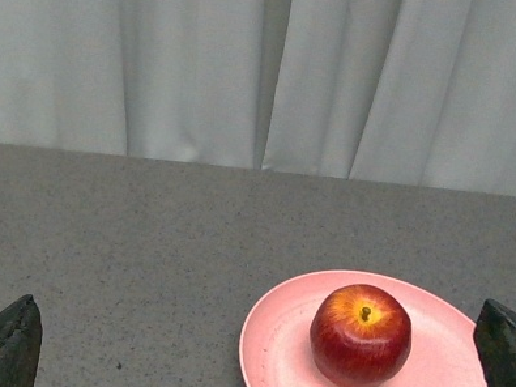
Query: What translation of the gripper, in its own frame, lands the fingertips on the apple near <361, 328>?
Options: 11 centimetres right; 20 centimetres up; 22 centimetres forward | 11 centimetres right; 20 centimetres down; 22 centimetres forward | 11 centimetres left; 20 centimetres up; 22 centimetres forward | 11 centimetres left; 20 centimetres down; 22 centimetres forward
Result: 11 centimetres right; 20 centimetres down; 22 centimetres forward
